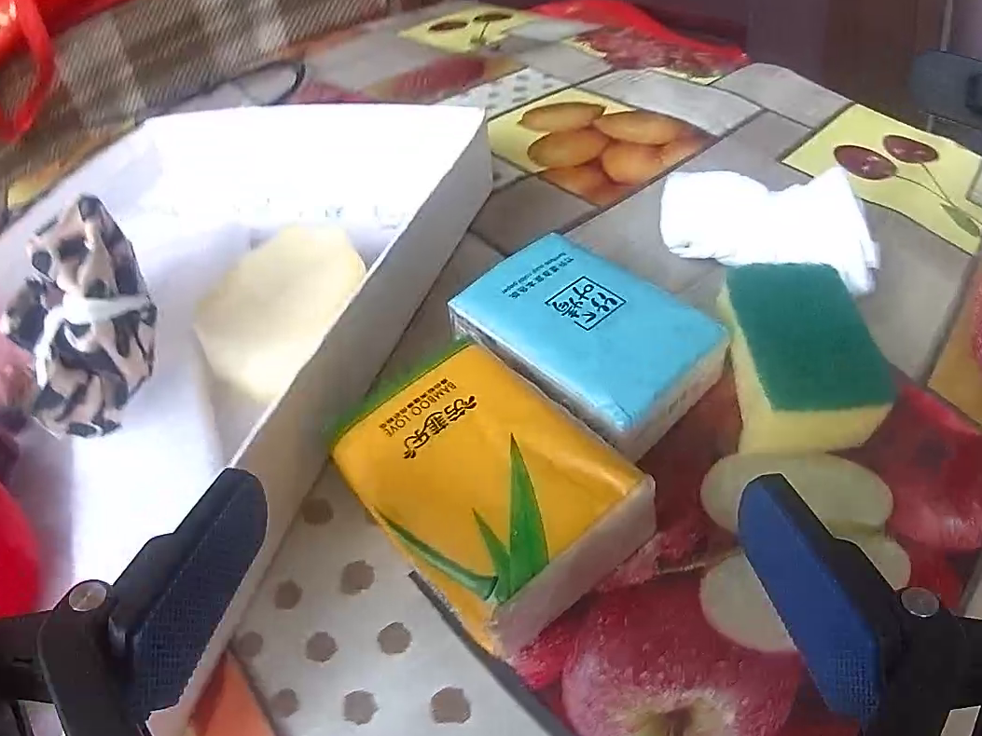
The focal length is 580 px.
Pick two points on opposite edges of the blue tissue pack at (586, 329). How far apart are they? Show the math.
True size: about 7.6 cm
Edges: (494, 265), (693, 404)
Size in the image = sqrt((693 - 494)^2 + (404 - 265)^2) = 243 px
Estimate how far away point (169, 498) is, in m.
0.14
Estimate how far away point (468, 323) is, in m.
0.18
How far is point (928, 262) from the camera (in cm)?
20.7
